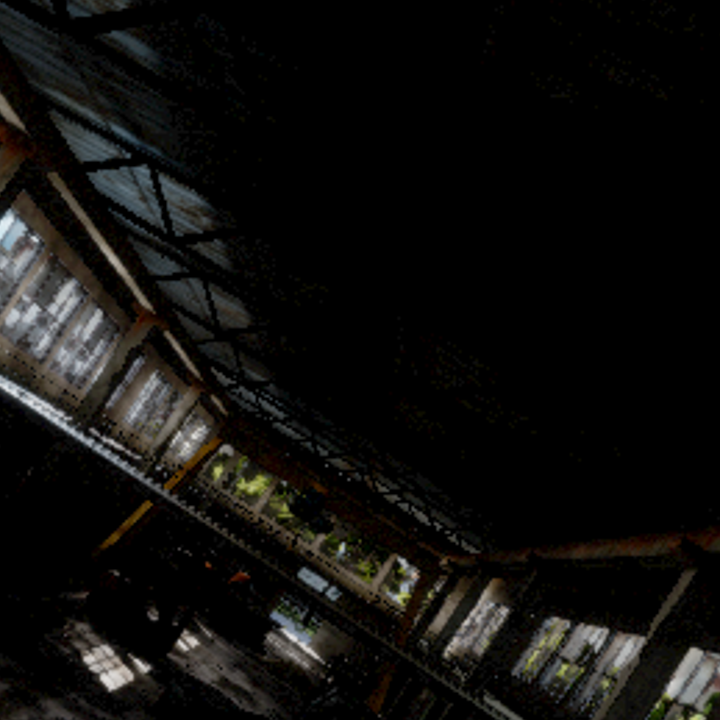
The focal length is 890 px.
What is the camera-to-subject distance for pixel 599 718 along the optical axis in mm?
12613

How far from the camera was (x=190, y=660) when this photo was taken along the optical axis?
2546 centimetres

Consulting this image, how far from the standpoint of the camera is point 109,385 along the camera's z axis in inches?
927

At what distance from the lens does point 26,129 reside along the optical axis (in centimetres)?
1388
